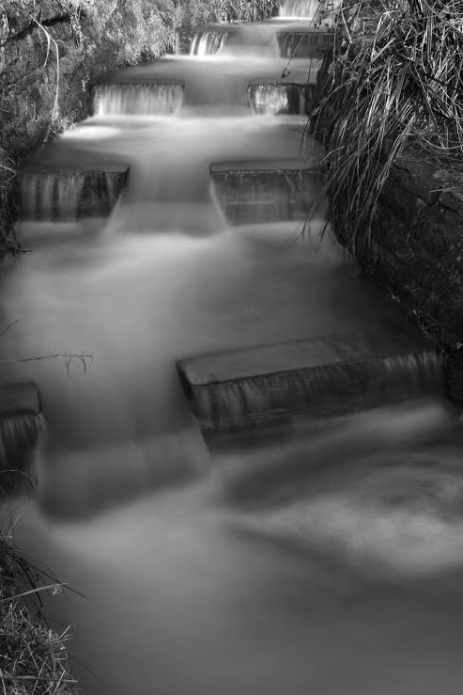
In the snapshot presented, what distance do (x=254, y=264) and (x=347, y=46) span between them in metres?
1.19

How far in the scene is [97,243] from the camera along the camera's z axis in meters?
4.37

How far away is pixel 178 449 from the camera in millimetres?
3125

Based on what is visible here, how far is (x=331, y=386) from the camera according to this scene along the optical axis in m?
3.29

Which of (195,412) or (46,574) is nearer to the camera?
(46,574)

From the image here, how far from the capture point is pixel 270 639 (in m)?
2.35

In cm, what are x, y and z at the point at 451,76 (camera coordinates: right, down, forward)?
(101, -124, 381)

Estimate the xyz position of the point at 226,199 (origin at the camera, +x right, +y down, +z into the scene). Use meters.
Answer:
(-0.03, -0.80, 4.51)

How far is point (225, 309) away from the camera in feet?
12.5

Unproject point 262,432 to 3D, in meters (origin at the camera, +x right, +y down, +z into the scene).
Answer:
(0.12, 0.33, 3.20)

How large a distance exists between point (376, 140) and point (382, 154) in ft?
0.29

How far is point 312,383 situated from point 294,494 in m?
0.50

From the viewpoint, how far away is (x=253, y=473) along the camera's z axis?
306cm

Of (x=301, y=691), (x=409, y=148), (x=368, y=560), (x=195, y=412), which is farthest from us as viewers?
(x=409, y=148)

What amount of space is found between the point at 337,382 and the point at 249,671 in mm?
1346

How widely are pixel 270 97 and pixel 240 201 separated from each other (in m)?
1.41

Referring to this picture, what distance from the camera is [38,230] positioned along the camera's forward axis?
4.44 m

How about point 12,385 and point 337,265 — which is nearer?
point 12,385

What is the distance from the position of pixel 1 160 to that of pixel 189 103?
186 centimetres

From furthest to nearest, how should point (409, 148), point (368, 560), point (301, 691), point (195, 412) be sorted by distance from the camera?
point (409, 148) → point (195, 412) → point (368, 560) → point (301, 691)

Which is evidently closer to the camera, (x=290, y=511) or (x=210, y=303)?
(x=290, y=511)

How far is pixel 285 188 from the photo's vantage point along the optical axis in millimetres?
4500

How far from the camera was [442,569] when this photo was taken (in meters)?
2.60
